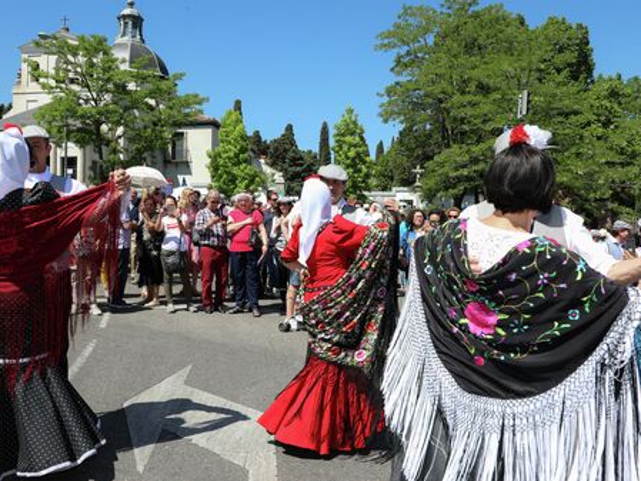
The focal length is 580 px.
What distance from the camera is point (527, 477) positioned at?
2.21 meters

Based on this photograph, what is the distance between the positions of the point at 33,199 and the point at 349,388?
242cm

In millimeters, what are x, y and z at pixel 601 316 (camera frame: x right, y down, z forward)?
(1024, 276, 2104)

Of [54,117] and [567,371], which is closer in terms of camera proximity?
[567,371]

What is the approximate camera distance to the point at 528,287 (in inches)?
85.1

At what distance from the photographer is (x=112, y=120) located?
36116 millimetres

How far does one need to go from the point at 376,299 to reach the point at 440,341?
1.71 m

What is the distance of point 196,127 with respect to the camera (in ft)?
235

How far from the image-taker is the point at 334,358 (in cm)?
415

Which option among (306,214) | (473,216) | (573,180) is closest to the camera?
(473,216)

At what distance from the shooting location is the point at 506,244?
224cm

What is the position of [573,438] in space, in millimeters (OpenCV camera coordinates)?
(944, 742, 2159)

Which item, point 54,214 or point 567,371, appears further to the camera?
point 54,214

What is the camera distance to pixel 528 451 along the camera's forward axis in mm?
2210

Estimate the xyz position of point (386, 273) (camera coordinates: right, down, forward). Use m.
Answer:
(0.48, 0.24, 4.21)

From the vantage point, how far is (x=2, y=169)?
334cm

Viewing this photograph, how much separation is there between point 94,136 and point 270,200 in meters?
28.0

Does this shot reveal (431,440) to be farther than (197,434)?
No

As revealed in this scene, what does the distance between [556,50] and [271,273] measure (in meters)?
30.5

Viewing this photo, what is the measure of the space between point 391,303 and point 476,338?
6.37ft

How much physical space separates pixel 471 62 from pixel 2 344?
28.0m

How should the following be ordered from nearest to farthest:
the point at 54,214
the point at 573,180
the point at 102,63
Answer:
the point at 54,214, the point at 573,180, the point at 102,63

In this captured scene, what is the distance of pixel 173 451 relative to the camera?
13.3ft
